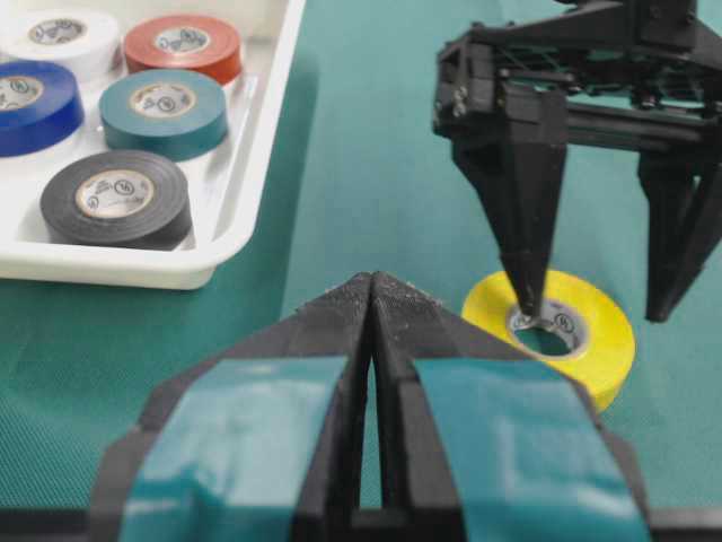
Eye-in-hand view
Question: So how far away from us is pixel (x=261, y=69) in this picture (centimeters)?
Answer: 51.3 centimeters

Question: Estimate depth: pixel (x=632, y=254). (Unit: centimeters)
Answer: 39.0 centimeters

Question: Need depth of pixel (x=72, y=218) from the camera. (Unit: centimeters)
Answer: 33.7 centimeters

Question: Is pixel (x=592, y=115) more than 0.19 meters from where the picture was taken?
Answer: yes

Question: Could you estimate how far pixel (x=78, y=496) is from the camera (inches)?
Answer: 10.7 inches

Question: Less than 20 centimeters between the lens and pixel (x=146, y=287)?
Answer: no

